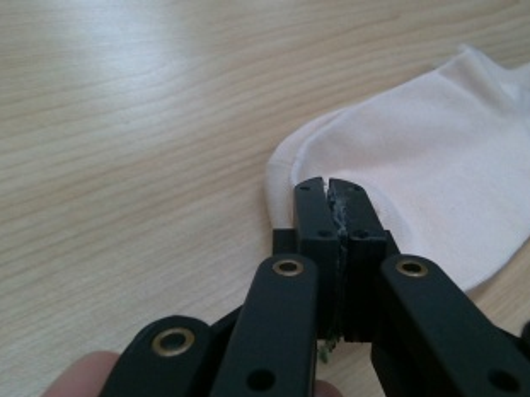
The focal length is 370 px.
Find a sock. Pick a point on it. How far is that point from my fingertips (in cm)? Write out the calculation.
Where the fingertips would meet: pixel (321, 229), depth ≈ 11.4 cm
Sock: pixel (457, 171), depth ≈ 16.2 cm
Ahead = object depth - fingertip depth = 16.2 - 11.4 = 4.8 cm
Right of the fingertips ≈ 6.4 cm
Down from the fingertips ≈ -2.2 cm
Straight-line distance = √(ahead² + right² + down²) = √(4.8² + 6.4² + (-2.2)²) = 8.3 cm
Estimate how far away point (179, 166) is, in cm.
14.0
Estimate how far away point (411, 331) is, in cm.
6.0
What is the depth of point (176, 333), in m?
0.061
